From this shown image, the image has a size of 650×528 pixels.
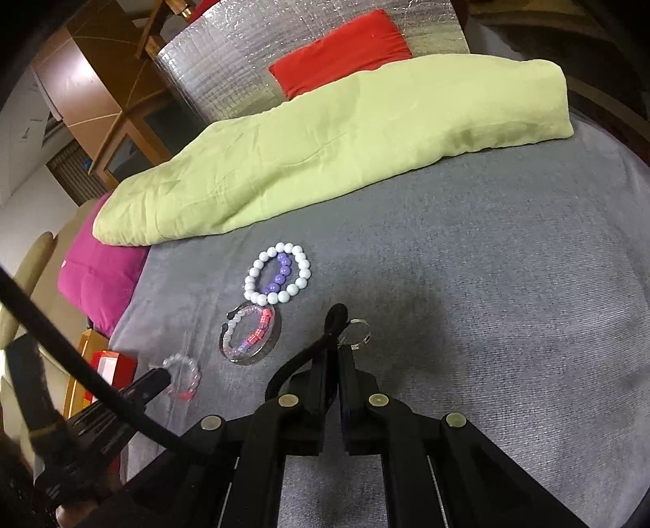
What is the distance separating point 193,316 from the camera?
0.269 metres

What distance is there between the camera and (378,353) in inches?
5.79

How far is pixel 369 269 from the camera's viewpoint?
0.619 ft

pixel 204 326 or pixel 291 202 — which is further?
pixel 291 202

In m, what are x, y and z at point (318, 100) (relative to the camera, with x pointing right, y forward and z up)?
(-0.015, 0.267, 0.249)

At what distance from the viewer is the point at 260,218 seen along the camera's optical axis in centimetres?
31.7

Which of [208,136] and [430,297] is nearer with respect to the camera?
[430,297]

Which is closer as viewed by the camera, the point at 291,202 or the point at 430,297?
the point at 430,297

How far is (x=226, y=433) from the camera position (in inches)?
2.47

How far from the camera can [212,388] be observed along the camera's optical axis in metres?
0.191

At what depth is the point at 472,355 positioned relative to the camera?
0.392 ft

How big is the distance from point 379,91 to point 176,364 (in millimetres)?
406

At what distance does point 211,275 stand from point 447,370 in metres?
0.288

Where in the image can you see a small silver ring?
(358,331)

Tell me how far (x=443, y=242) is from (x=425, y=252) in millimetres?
17

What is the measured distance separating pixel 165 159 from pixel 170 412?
870 millimetres

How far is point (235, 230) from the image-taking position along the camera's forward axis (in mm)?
343

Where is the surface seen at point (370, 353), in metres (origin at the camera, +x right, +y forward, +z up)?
(0.025, 0.149, -0.042)
